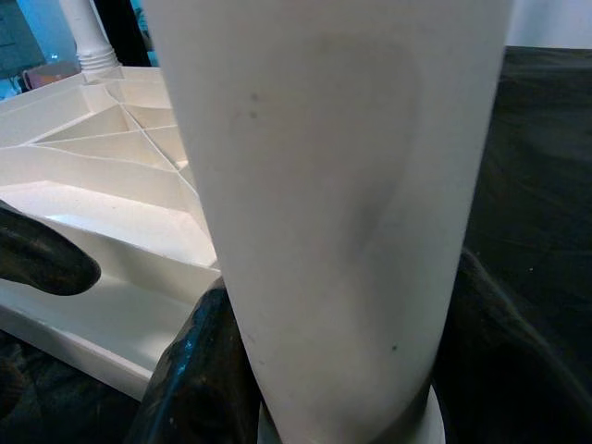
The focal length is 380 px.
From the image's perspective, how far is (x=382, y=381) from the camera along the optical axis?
57mm

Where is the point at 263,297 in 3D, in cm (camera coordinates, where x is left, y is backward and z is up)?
(0.5, -5.3, -1.1)

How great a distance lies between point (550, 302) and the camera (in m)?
0.204

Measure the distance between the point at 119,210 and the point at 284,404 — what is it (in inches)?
8.88

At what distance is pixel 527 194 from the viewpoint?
0.302 metres

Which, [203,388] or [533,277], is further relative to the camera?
[533,277]

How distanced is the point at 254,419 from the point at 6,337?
0.182m

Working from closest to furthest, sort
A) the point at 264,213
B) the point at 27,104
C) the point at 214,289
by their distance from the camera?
the point at 264,213
the point at 214,289
the point at 27,104

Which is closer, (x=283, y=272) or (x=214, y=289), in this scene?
(x=283, y=272)

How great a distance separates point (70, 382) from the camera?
164mm

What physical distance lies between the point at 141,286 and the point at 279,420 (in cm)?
14.7

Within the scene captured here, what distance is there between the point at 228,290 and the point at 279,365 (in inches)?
0.55

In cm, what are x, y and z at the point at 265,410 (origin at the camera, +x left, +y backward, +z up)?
(0.6, -6.8, -3.5)

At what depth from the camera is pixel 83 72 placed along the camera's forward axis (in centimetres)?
41.0

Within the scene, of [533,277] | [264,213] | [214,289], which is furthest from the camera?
[533,277]

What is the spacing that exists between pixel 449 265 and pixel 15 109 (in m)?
0.402

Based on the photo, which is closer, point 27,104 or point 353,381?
point 353,381

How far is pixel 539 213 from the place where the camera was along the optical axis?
11.13 inches

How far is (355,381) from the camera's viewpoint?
0.056 m

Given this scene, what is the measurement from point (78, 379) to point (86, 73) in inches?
14.07

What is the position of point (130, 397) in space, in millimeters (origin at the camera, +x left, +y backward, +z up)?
(68, -152, -74)

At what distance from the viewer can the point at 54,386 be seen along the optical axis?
0.537 feet

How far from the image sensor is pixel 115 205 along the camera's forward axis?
0.257 metres
